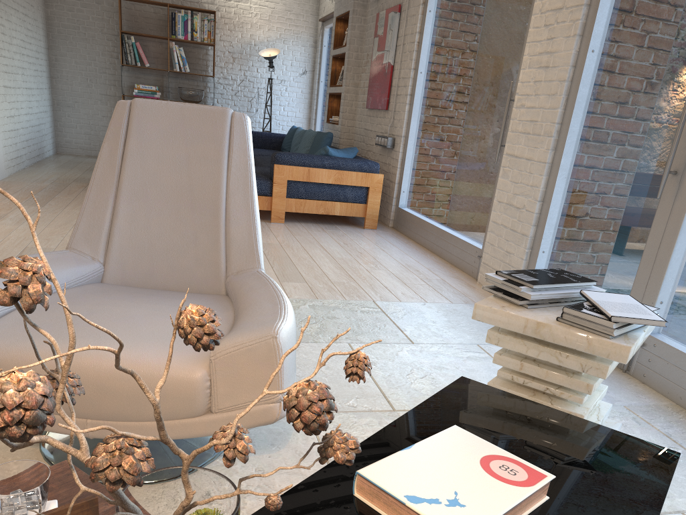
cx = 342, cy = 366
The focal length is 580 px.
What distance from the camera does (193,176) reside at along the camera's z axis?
197 cm

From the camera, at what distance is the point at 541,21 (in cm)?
353

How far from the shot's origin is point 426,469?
1.15 m

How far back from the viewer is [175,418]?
148 cm

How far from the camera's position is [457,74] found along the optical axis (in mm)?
4795

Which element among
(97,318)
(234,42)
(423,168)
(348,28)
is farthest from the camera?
(234,42)

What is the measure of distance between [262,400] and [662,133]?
8.11 feet

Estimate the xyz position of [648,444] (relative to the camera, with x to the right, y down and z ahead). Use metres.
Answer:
(0.77, 0.20, 1.48)

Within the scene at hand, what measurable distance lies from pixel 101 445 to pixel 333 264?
3955 mm

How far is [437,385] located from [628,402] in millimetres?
856

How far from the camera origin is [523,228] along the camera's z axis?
3715mm

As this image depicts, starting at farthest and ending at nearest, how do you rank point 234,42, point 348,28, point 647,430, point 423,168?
point 234,42
point 348,28
point 423,168
point 647,430

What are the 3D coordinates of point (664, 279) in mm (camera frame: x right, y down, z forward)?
(1480, -398, 2690)

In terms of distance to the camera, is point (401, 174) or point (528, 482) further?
point (401, 174)

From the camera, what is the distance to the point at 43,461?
5.60 ft

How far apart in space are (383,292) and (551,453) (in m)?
2.50

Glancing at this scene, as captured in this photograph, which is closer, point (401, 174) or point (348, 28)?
point (401, 174)

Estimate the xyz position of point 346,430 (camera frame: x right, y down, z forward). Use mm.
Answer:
(13, 228, 2067)

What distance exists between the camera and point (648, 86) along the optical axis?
112 inches

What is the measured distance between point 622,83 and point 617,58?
0.16 meters

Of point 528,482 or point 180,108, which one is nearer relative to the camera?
point 528,482

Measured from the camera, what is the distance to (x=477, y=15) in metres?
4.48

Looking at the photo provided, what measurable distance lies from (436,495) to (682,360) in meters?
2.03
